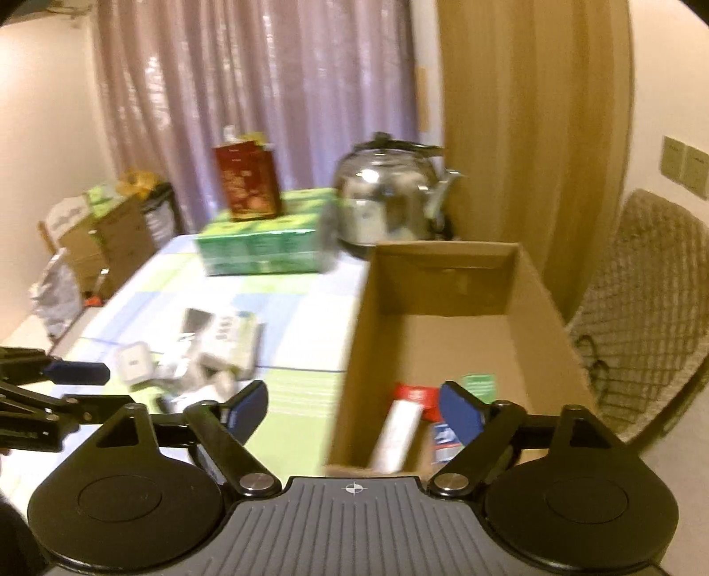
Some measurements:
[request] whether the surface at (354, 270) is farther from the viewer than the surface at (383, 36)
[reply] No.
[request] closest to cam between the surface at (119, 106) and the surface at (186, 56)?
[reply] It looks like the surface at (186, 56) is nearer.
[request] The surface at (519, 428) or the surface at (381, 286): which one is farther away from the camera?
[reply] The surface at (381, 286) is the farther one.
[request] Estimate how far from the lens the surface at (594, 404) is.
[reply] Roughly 0.206 m from the viewpoint.
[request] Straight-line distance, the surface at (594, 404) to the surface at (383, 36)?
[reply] approx 1.511 m
